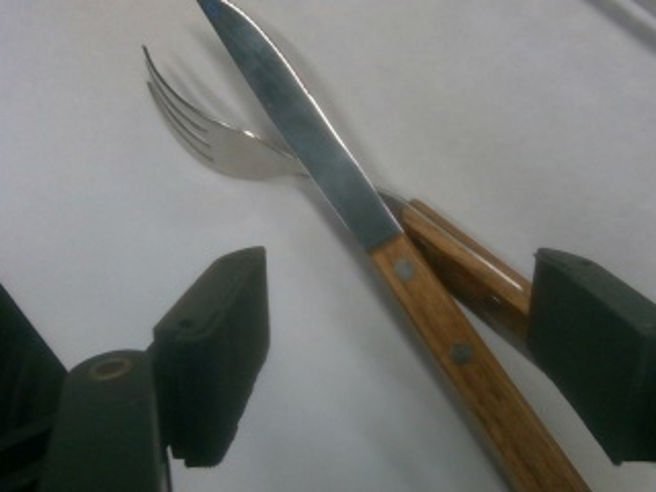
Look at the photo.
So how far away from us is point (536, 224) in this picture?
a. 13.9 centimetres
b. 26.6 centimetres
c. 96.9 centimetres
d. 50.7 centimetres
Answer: a
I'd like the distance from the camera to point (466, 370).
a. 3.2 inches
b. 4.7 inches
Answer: b
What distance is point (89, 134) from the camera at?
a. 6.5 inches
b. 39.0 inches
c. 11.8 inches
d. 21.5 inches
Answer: a
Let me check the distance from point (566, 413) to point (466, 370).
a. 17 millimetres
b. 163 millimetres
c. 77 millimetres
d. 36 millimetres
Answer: d
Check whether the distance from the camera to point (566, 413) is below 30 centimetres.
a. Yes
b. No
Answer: a
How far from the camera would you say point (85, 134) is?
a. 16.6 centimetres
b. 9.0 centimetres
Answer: a
